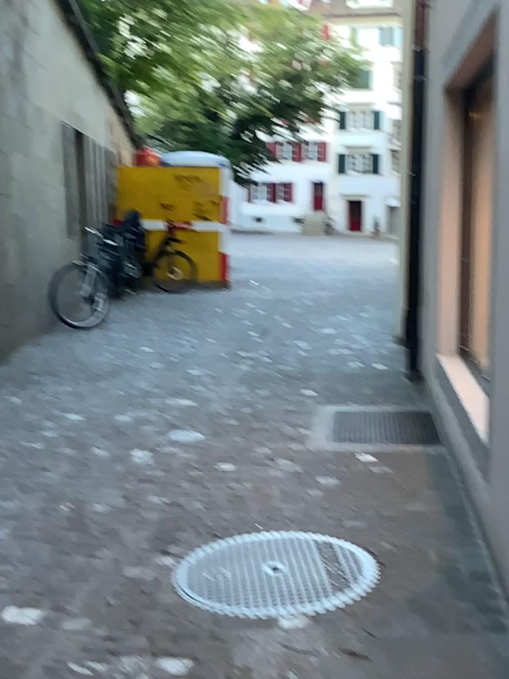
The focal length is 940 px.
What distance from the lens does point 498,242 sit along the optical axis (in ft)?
10.4

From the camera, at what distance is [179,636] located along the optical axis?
116 inches

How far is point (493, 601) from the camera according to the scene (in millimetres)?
3069

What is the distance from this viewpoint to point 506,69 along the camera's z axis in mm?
3112

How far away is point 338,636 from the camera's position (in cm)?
291

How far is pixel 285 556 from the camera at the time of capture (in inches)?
140

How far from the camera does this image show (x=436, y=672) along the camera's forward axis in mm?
2662

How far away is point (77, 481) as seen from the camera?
4485mm

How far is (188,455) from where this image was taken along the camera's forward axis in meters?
4.99
